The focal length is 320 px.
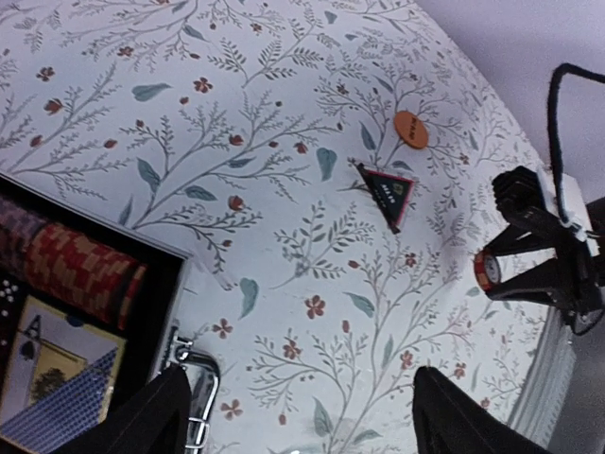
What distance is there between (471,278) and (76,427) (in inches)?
14.08

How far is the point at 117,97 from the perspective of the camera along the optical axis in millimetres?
214

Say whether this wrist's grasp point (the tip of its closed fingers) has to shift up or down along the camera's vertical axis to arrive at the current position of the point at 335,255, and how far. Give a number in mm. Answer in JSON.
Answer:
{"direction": "up", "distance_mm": 26}

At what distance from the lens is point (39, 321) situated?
13.1cm

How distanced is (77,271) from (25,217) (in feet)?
0.152

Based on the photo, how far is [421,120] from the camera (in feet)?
1.134

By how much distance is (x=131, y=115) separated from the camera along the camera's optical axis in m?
0.215

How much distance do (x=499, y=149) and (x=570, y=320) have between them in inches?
11.82

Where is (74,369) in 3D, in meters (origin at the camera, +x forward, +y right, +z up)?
(0.132, -0.121, -0.079)

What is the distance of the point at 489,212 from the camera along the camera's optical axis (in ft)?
1.163

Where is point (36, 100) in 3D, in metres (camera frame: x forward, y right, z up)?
(0.184, -0.209, 0.097)

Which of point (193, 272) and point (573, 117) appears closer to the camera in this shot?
point (193, 272)

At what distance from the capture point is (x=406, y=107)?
0.348m

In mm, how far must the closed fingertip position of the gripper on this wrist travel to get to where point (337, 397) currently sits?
142

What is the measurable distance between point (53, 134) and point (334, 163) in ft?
0.759

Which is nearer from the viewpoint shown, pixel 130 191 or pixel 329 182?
pixel 130 191

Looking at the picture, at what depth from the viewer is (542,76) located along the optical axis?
43.5 centimetres

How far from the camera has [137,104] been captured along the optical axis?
21.9 cm

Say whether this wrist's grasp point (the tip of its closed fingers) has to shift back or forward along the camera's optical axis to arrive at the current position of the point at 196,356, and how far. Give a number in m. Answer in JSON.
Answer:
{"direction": "forward", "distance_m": 0.071}

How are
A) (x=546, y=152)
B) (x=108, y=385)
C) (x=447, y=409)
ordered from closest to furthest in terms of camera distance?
(x=447, y=409)
(x=108, y=385)
(x=546, y=152)

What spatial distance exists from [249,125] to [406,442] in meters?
0.298

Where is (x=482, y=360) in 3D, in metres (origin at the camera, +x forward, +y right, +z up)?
(0.279, 0.190, -0.144)

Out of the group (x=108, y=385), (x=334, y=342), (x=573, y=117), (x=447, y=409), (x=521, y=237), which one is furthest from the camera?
(x=573, y=117)

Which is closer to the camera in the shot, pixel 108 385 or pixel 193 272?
pixel 108 385

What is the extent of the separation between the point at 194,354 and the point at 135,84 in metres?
0.209

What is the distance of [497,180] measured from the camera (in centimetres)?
18.0

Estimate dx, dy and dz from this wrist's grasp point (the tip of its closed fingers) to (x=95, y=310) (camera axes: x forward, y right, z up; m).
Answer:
(0.045, -0.106, 0.007)
